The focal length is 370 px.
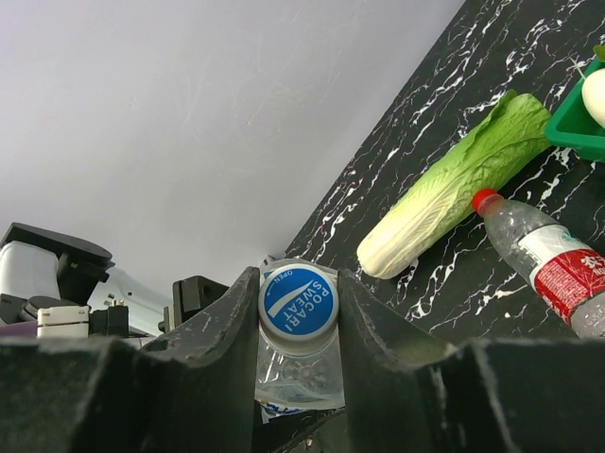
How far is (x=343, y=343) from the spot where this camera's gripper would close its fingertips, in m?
0.033

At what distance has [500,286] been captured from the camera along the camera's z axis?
421mm

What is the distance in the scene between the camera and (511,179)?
1.540ft

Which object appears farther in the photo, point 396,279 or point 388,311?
point 396,279

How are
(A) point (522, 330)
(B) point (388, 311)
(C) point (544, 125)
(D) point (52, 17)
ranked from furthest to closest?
1. (D) point (52, 17)
2. (C) point (544, 125)
3. (A) point (522, 330)
4. (B) point (388, 311)

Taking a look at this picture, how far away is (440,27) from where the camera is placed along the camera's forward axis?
0.760 m

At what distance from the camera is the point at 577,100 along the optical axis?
0.381 m

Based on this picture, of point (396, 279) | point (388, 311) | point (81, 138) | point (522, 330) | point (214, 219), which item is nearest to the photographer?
point (388, 311)

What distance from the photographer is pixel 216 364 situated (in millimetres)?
69

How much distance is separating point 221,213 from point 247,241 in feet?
0.294

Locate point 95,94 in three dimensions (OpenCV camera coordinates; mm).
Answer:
(-368, -238, 641)

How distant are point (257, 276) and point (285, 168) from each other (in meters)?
0.684

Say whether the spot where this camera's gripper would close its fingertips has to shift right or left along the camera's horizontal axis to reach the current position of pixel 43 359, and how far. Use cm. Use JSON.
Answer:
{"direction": "left", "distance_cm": 2.2}

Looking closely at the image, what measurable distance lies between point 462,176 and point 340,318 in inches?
14.63

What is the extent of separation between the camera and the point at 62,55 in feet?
1.985

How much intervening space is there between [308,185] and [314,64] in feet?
0.819

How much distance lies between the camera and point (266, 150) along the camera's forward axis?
0.771 meters

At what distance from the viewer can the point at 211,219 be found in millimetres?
800

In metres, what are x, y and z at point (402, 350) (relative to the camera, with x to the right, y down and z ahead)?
(0.018, 0.023, 0.069)

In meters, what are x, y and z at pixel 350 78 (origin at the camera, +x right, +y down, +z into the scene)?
(0.091, -0.313, 0.760)

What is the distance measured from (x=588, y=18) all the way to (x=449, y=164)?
0.282 meters

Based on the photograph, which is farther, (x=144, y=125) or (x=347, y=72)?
(x=347, y=72)

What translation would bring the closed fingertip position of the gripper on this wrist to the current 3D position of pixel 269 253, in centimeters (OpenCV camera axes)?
(-8.4, 3.5, 72.8)

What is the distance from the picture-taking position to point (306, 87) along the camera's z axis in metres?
0.741

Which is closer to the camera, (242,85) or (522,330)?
(522,330)

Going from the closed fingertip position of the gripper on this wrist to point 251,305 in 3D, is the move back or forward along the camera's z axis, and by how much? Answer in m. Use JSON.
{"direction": "back", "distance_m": 0.036}

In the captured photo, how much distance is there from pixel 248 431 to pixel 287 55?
0.717 metres
